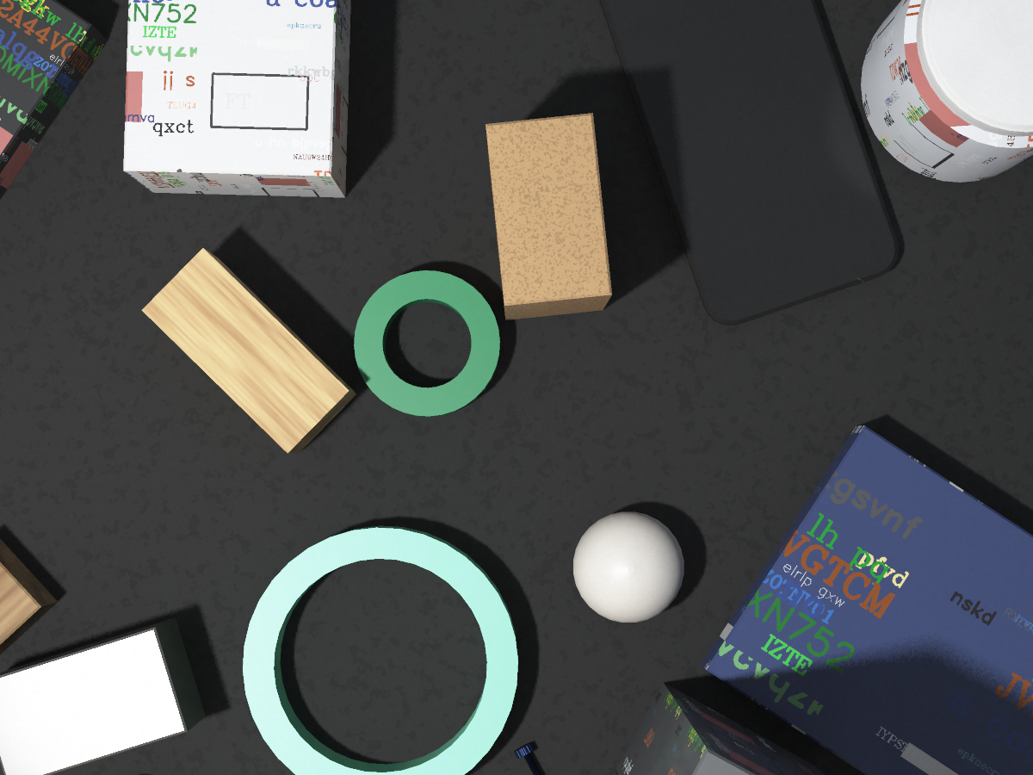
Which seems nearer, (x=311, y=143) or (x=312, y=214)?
(x=311, y=143)

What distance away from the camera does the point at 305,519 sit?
90.1 centimetres

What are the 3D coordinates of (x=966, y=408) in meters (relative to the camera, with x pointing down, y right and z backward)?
(0.008, 0.165, -0.902)

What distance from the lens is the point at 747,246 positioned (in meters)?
0.896

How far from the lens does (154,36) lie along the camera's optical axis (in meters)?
0.835

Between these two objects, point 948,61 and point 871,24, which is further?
point 871,24

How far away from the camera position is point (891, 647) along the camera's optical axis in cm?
87.6

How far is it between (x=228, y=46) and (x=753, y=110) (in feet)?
0.640

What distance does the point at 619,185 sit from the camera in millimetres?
904

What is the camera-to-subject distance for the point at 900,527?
87.7cm

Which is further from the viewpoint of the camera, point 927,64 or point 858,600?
point 858,600

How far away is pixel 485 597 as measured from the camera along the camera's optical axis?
34.49 inches

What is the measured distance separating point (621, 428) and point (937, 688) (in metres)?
0.147

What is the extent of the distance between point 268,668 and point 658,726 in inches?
5.60

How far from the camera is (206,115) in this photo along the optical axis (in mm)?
834

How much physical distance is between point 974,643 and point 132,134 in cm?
34.5

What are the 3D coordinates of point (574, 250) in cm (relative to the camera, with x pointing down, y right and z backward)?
(-4.6, 1.9, -81.6)
